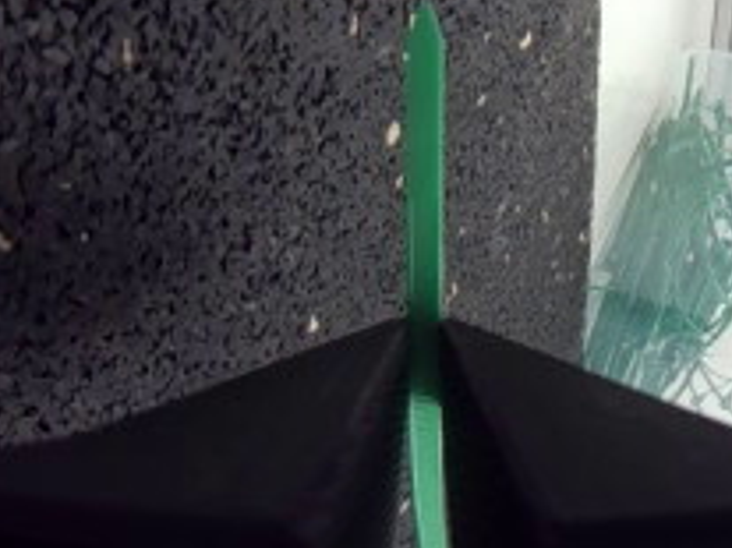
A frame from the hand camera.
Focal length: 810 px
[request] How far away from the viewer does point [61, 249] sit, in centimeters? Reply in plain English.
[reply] Along the camera's viewing axis, point [61, 249] is 9.6 centimeters out.
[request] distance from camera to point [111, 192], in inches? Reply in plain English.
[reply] Measured from the camera, point [111, 192] is 3.9 inches away.
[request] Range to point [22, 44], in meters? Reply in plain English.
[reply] Relative to the camera, point [22, 44] sits at a depth of 0.080 meters.
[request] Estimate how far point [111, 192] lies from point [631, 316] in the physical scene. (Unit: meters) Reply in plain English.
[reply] Point [631, 316] and point [111, 192] sit about 0.340 meters from each other.
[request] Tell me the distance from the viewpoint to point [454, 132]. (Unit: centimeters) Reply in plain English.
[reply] Point [454, 132] appears at a camera distance of 18.4 centimeters.
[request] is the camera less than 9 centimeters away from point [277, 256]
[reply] No
